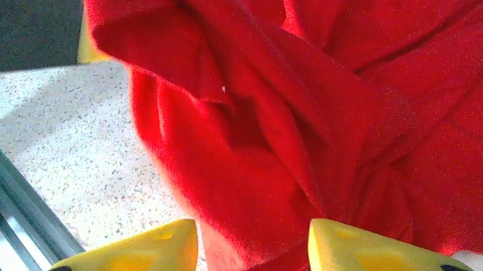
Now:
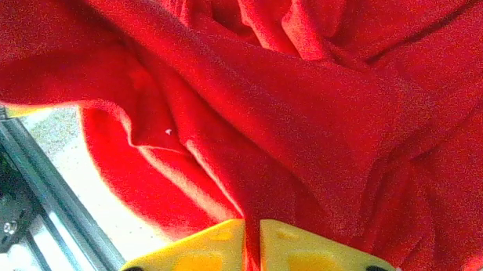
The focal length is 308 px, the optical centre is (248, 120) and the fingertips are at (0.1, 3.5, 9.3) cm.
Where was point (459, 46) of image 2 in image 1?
[428, 67]
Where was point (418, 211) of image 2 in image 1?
[398, 208]
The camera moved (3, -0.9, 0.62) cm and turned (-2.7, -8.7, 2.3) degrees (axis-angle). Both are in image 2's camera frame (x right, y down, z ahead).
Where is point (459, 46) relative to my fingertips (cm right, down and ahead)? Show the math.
Match in image 1: (428, 67)
Lens distortion: small
Without the rotation = (428, 67) rotated by (2.7, 8.7, -2.3) degrees = (497, 36)
Parallax in x = 497 - 459 = 38 px
Pixels from centre = 497 - 248 = 249 px
Depth = (focal length * move right - pixels from centre * move ahead) / parallax = (308 * 3 - 249 * 0.62) / 38 = (924 - 154.38) / 38 = 769.62 / 38 = 20.3 cm
Right of the camera ≈ 14.1 cm
Down from the camera ≈ -5.0 cm
Offset = (right, down, depth) - fingertips = (14.1, -5.0, 20.3) - (0.1, 3.5, 9.3) = (14.0, -8.5, 11.0) cm
Between the fingers? no
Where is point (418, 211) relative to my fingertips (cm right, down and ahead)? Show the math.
Match in image 1: (398, 208)
Lens distortion: small
Without the rotation = (398, 208) rotated by (2.7, 8.7, -2.3) degrees = (462, 192)
Parallax in x = 462 - 418 = 44 px
Pixels from centre = 462 - 248 = 214 px
Depth = (focal length * move right - pixels from centre * move ahead) / parallax = (308 * 3 - 214 * 0.62) / 44 = (924 - 132.68) / 44 = 791.32 / 44 = 18.0 cm
Right of the camera ≈ 10.1 cm
Down from the camera ≈ 5.4 cm
Offset = (right, down, depth) - fingertips = (10.1, 5.4, 18.0) - (0.1, 3.5, 9.3) = (10.0, 1.9, 8.7) cm
Between the fingers? no
